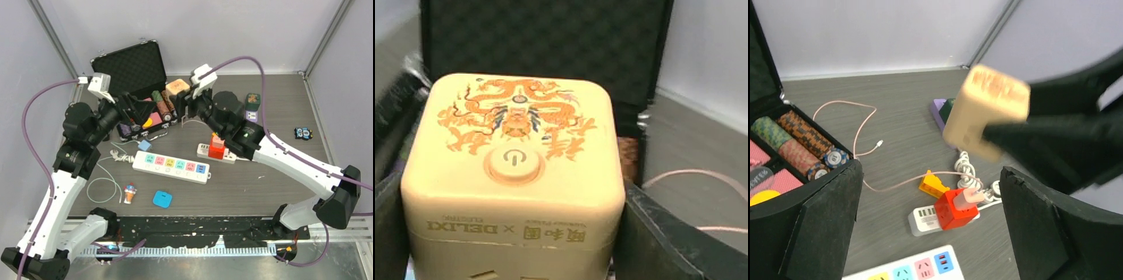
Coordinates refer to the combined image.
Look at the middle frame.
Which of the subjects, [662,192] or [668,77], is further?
[668,77]

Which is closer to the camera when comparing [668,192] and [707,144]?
[668,192]

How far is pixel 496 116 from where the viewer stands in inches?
5.41

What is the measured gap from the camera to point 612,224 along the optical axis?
0.123 meters

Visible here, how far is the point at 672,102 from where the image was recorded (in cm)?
68.5

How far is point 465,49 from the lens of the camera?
61.9 cm

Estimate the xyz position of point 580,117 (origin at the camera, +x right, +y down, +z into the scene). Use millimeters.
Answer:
(5, -6, 141)

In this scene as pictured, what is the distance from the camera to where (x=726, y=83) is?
2.145ft

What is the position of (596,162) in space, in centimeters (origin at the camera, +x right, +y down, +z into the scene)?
(0.9, 0.6, 12.8)

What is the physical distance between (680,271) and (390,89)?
60.8 cm

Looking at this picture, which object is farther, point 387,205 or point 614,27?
point 614,27

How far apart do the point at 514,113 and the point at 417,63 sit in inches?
21.69

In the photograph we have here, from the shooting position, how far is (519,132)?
133 mm

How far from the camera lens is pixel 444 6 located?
0.596 meters

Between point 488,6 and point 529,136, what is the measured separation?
1.612ft

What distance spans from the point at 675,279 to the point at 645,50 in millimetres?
522

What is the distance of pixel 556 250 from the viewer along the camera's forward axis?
0.126 metres
